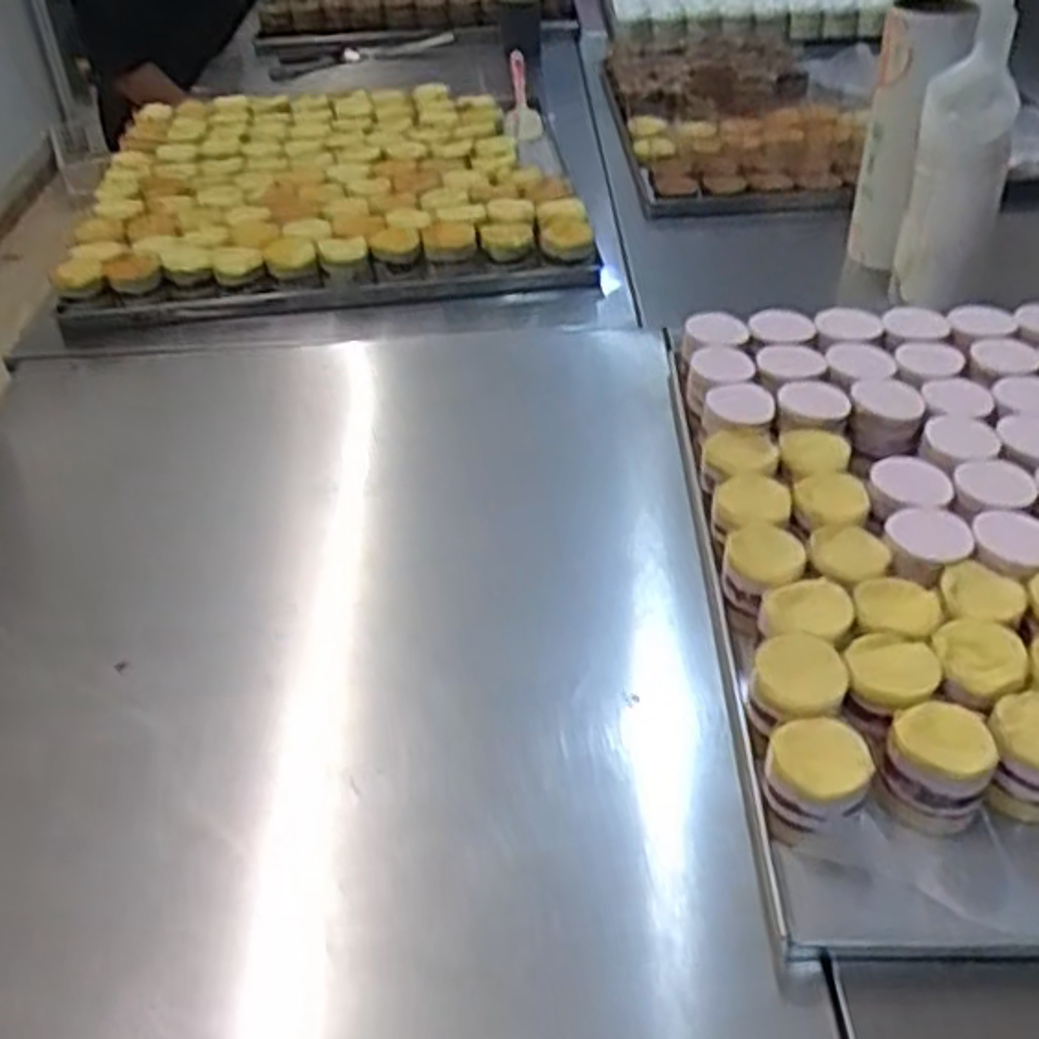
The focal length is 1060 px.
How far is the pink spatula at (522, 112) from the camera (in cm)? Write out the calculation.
Edges: (510, 53), (536, 140)
Physical span ~ 13.8 cm
Span in pixels = sqrt((536 - 510)**2 + (140 - 53)**2) = 91 px
Depth = focal length * physical span / span in pixels = 1060 * 13.8 / 91 = 160.7 cm
